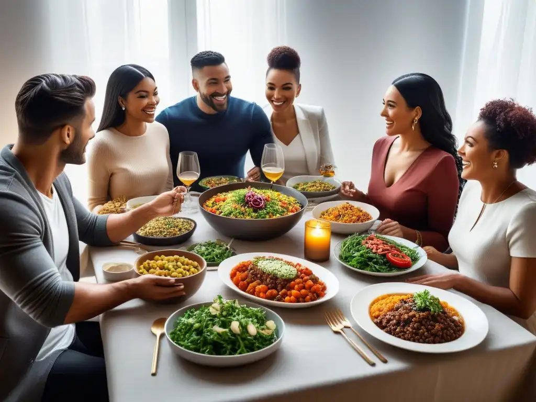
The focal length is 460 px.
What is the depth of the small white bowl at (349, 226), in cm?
211.3
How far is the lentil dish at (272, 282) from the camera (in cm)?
152.7
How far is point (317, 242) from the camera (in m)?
1.81
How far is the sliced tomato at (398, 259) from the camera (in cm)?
172.0
